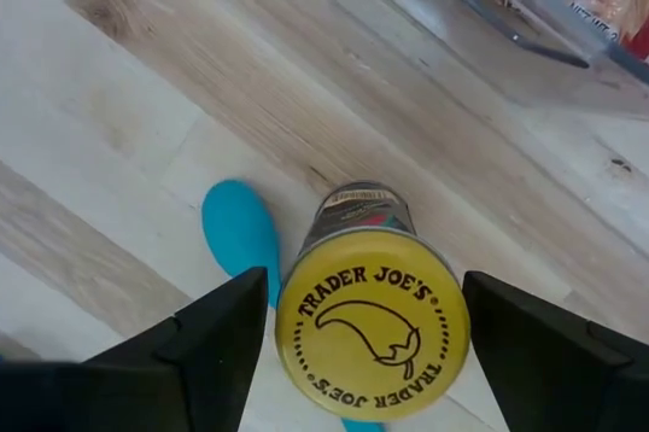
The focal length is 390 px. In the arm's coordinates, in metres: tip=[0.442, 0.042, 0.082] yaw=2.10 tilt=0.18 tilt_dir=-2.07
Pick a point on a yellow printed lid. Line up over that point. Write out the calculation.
Yellow printed lid: pixel (374, 325)
Spot straight below the gripper: (369, 286)
Gap right in the picture ≈ 0.001 m
Gap up in the picture ≈ 0.002 m
Picture right, in the arm's axes = (cos(yaw), sin(yaw)) = (cos(2.10), sin(2.10)) = (-0.505, 0.863)
Picture up, in the arm's axes = (-sin(yaw), cos(yaw)) = (-0.863, -0.505)
Move = gap right × picture right + gap up × picture up = 0.001 × (-0.505, 0.863) + 0.002 × (-0.863, -0.505) = (-0.002, 0.000) m
Target = tip + move = (0.442, 0.042) + (-0.002, 0.000) = (0.440, 0.042) m
Distance to move = √((-0.002)² + 0.000²) = 0.002 m
Lined up already (within 0.02 m)? 0.002 < 0.02, so yes
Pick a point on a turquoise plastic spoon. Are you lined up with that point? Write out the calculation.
Turquoise plastic spoon: pixel (240, 235)
Spot straight below the gripper: (369, 286)
Gap right in the picture ≈ -0.062 m
Gap up in the picture ≈ -0.007 m (as if seen from straight overhead; perspective puts the point's pixel above the landing spot)
Picture right, in the arm's axes = (cos(yaw), sin(yaw)) = (cos(2.10), sin(2.10)) = (-0.505, 0.863)
Picture up, in the arm's axes = (-sin(yaw), cos(yaw)) = (-0.863, -0.505)
Move = gap right × picture right + gap up × picture up = -0.062 × (-0.505, 0.863) + (-0.007) × (-0.863, -0.505) = (0.037, -0.050) m
Target = tip + move = (0.442, 0.042) + (0.037, -0.050) = (0.479, -0.008) m
Distance to move = √(0.037² + (-0.050)²) = 0.062 m
Lined up (within 0.02 m)? 0.062 ≥ 0.02, so no
